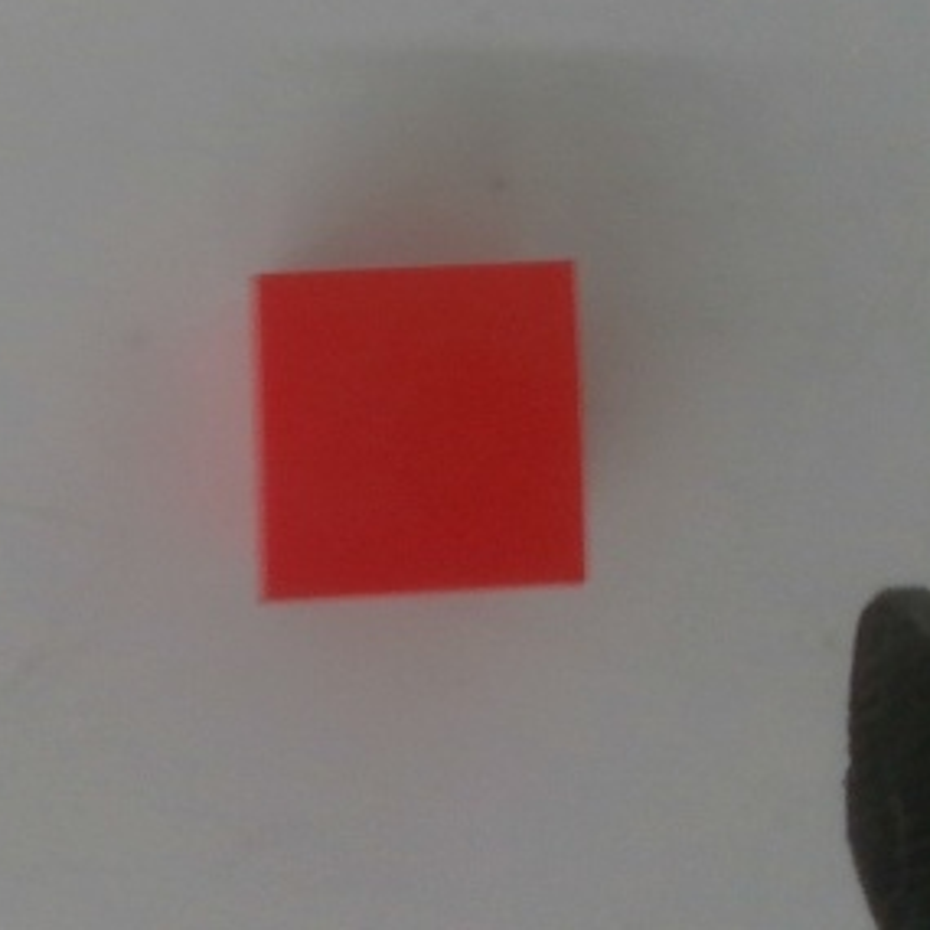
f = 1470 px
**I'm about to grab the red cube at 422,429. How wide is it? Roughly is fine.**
5 cm.

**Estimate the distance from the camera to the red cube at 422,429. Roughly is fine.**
23 cm.

